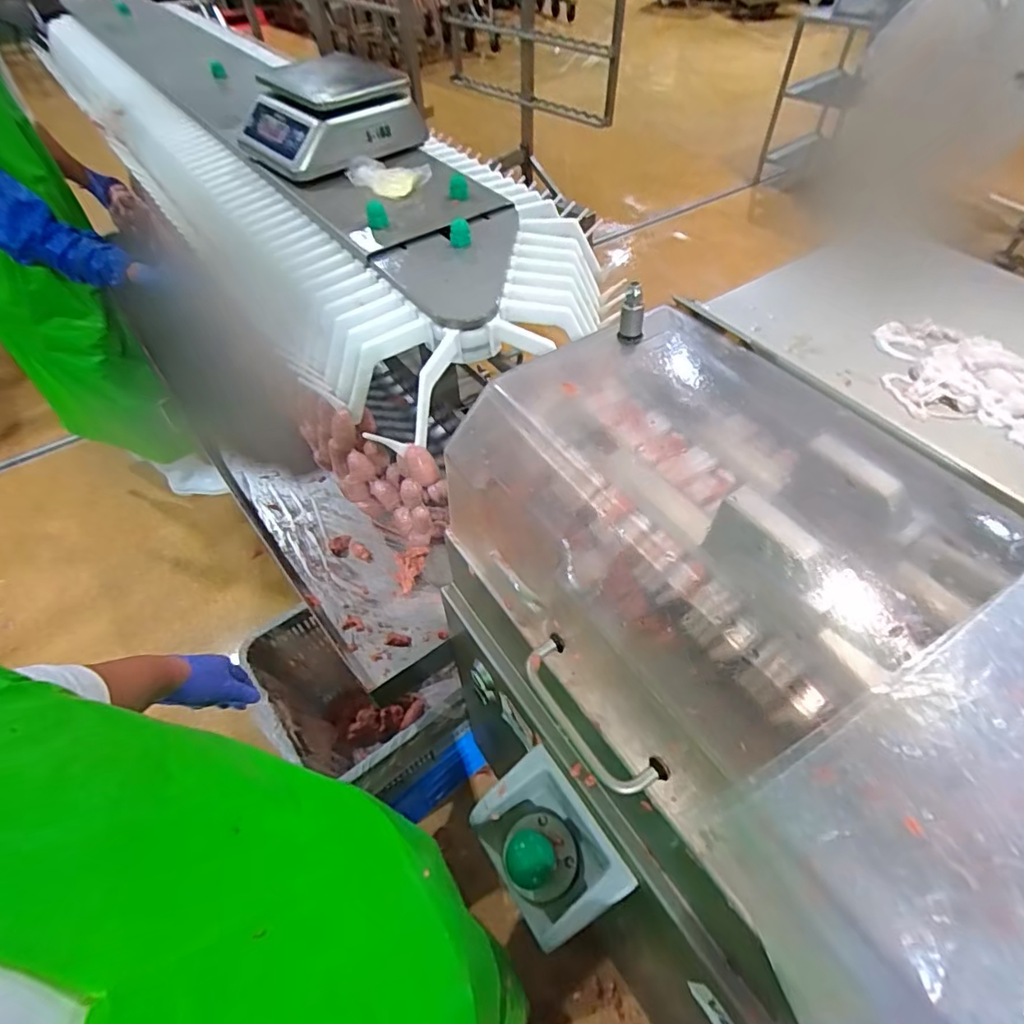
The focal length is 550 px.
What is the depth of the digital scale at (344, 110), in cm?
103.0
